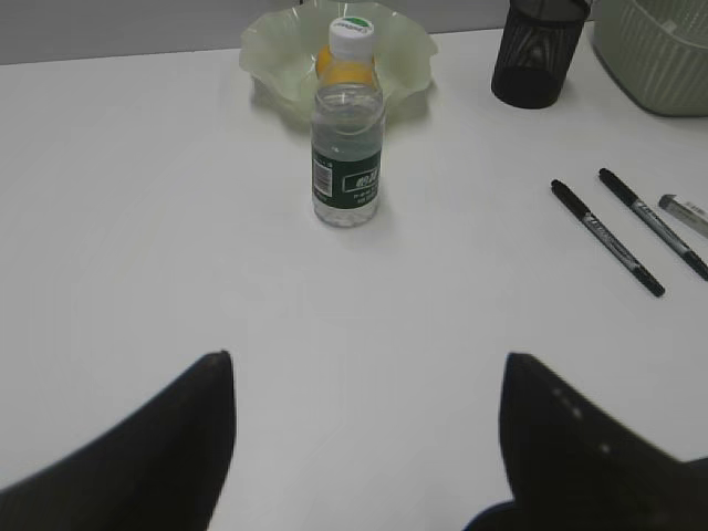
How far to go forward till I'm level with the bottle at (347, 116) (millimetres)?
307 millimetres
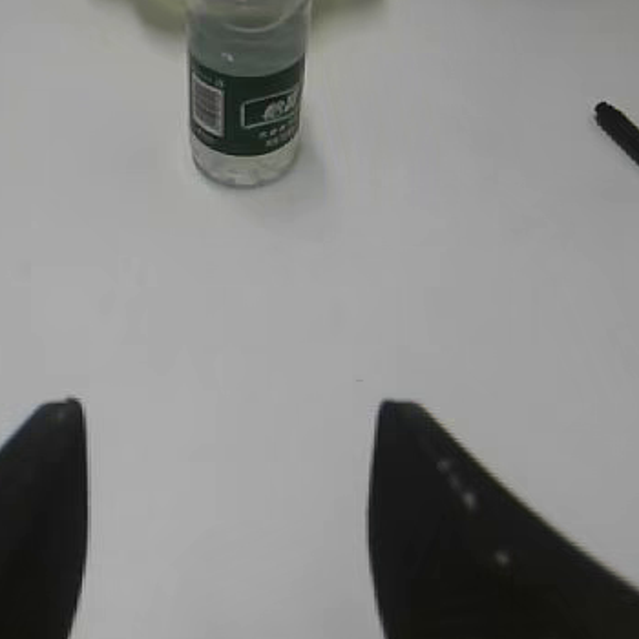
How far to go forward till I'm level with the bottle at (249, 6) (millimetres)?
303 millimetres
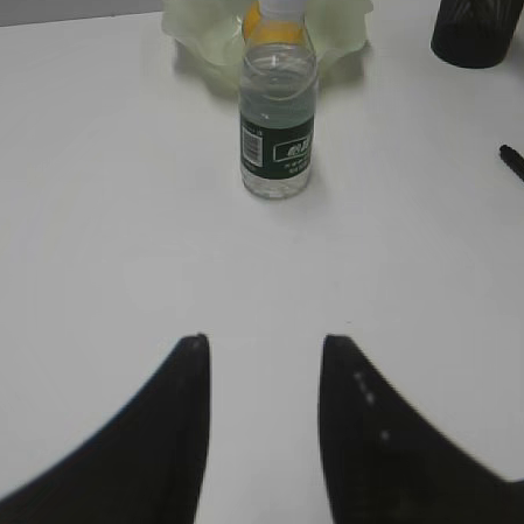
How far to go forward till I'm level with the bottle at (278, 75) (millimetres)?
302 millimetres
